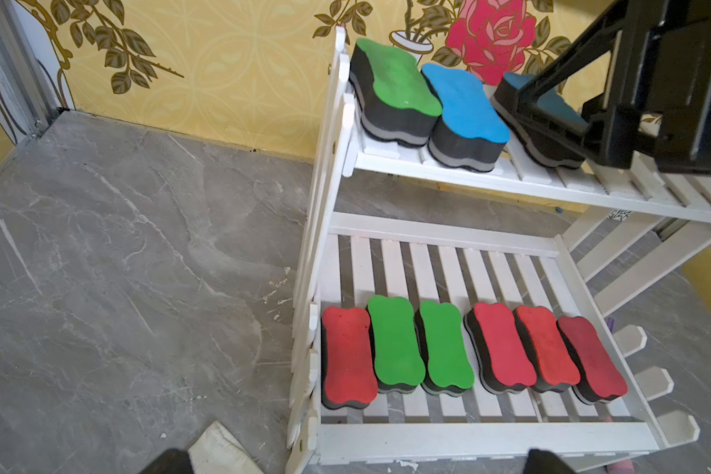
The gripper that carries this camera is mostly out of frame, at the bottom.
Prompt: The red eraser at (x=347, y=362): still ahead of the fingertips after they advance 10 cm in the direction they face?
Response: Yes

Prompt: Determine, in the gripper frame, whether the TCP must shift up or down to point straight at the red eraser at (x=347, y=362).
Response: Down

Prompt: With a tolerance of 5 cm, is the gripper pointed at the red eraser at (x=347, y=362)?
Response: No

